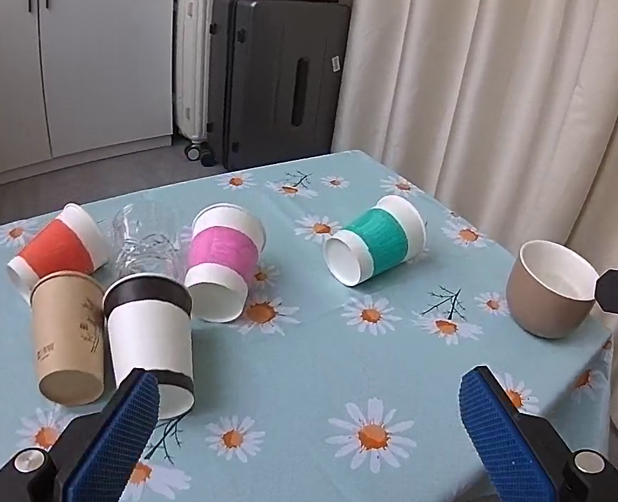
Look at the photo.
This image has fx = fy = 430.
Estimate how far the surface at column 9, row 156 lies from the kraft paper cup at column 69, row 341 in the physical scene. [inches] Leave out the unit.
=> 57.5
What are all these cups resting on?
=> A cloth-covered table
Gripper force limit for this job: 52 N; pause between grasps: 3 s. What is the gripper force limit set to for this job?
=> The gripper force limit is set to 52 N.
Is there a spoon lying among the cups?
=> No, there isn't
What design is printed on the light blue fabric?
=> White daisies with orange centers
